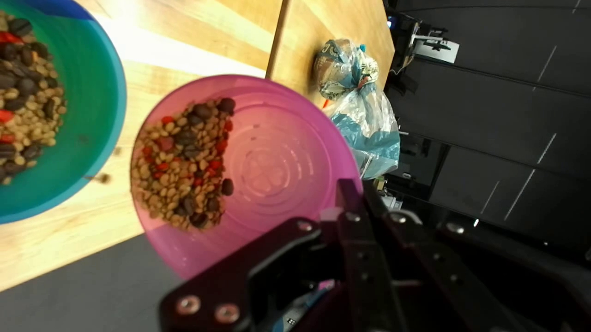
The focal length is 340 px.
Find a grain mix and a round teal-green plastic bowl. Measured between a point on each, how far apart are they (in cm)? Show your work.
Grain mix: pixel (181, 186), depth ≈ 17.6 cm
Round teal-green plastic bowl: pixel (87, 61), depth ≈ 20.1 cm
Gap in the image plane ≈ 9.7 cm
Depth gap = 20.1 − 17.6 = 2.5 cm
Straight-line distance = √(gap in the image plane² + depth gap²) = √(9.7² + 2.5²) = 10.0 cm
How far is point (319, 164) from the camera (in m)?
0.187
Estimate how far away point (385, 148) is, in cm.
58.4
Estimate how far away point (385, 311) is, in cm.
7.3
